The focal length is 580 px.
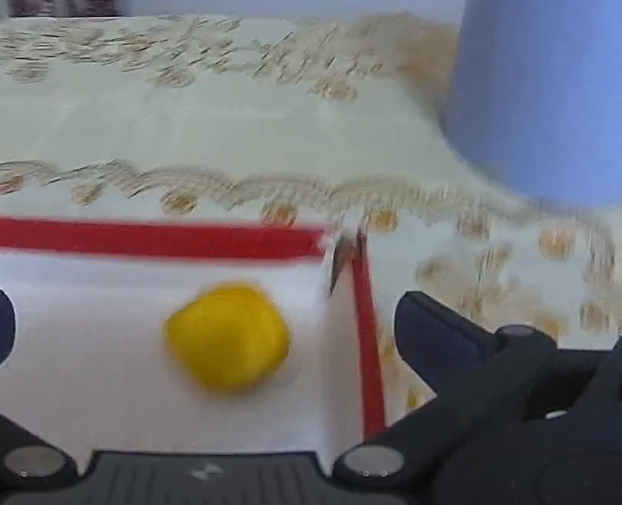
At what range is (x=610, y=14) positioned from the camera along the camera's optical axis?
247 mm

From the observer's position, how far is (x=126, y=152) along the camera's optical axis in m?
0.33

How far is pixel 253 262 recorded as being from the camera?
0.24 metres

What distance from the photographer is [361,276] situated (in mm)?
219

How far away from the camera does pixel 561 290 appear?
10.48 inches

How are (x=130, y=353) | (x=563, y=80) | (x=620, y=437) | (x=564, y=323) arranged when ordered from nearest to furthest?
(x=620, y=437), (x=130, y=353), (x=564, y=323), (x=563, y=80)

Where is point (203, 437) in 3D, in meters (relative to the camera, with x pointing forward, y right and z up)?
(0.200, -0.036, -0.068)

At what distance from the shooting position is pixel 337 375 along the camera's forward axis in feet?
0.71

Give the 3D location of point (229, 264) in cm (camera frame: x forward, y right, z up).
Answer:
(24.2, -3.4, -0.5)

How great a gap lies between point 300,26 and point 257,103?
0.15m

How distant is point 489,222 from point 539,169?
46 mm

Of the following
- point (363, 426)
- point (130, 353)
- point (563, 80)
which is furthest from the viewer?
point (563, 80)

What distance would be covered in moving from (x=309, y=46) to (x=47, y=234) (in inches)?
11.57

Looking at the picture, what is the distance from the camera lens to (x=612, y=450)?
0.06 meters

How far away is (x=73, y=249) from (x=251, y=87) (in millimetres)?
209

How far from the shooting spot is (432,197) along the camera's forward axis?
0.32 m

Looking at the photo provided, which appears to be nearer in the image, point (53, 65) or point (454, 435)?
point (454, 435)

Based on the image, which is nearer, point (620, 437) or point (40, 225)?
point (620, 437)

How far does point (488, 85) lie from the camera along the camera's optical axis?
0.31 m

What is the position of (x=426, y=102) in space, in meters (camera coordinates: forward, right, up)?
(0.391, 0.083, 0.102)

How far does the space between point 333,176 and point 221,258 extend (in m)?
0.11

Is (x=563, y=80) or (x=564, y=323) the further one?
(x=563, y=80)

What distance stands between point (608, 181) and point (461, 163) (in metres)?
0.09
